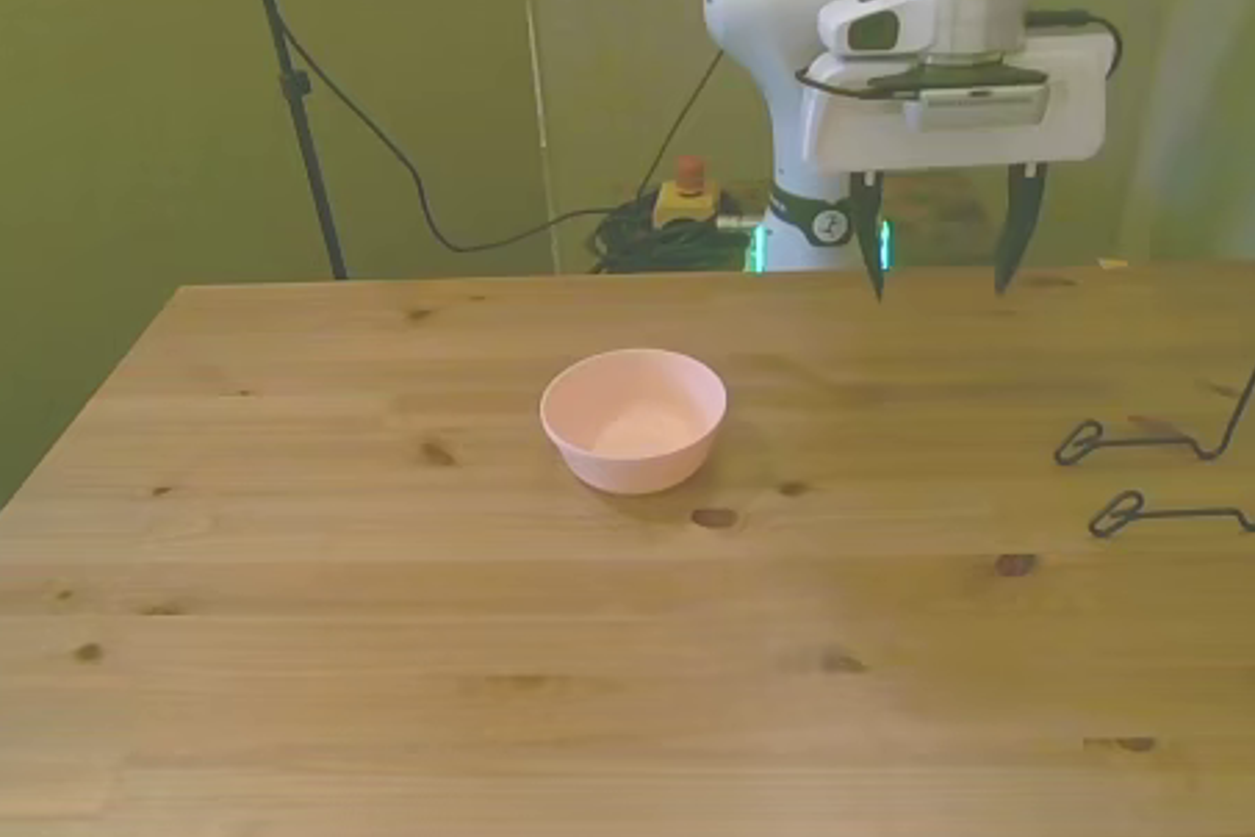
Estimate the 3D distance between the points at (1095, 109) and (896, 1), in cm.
14.9
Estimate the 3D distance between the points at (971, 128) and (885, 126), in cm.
5.5
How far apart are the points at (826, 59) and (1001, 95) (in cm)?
11.4
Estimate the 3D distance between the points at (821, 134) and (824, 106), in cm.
1.9
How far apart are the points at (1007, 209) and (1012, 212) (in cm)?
0.4
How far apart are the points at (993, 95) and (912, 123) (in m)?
0.05
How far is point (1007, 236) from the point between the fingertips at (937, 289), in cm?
6.0
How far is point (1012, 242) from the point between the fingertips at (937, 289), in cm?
6.0
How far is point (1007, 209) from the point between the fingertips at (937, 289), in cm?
7.3
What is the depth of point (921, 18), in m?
0.65
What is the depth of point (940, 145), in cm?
70.7
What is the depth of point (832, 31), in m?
0.67
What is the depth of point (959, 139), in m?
0.70
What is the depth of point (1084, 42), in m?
0.69
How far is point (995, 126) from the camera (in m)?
0.70
